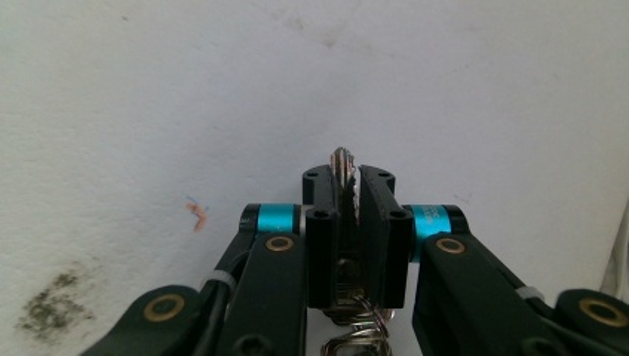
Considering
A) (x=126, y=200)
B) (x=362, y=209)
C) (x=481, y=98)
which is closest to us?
(x=362, y=209)

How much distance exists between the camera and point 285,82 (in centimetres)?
13.6

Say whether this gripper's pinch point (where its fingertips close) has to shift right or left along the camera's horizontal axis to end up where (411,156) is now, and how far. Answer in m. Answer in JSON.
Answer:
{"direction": "right", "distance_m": 0.030}

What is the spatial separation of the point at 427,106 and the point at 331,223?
3.36 inches

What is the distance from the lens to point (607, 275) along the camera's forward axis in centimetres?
12.5

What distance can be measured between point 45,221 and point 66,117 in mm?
41

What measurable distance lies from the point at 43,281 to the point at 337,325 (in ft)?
0.34

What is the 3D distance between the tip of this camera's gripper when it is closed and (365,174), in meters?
0.02

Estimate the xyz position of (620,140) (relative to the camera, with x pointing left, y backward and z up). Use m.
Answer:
(-0.134, -0.140, 0.017)

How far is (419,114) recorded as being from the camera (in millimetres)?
137

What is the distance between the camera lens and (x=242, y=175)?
12.5cm

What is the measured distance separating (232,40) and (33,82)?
8.1 centimetres

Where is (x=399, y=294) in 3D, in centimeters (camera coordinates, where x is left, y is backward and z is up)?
(-2.2, -8.2, -3.0)

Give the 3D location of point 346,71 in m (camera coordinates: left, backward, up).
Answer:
(-0.014, -0.139, 0.046)

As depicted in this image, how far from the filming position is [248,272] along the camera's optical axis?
0.06 meters

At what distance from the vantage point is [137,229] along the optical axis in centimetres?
11.8

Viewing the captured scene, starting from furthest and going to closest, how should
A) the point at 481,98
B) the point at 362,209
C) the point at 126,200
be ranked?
the point at 481,98, the point at 126,200, the point at 362,209

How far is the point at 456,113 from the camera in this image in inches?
5.43

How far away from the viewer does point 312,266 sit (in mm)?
81

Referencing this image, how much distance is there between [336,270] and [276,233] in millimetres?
19

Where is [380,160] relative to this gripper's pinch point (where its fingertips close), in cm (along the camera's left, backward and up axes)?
(-1.7, -1.7, 1.4)

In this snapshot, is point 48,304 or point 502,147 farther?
point 502,147

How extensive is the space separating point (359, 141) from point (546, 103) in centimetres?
8.8

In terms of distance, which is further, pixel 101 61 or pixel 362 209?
pixel 101 61

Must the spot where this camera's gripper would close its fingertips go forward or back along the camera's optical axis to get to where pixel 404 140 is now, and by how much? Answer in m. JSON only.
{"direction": "forward", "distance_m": 0.020}

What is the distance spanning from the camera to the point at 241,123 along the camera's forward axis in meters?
0.13

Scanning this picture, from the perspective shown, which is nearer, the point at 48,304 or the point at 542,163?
the point at 48,304
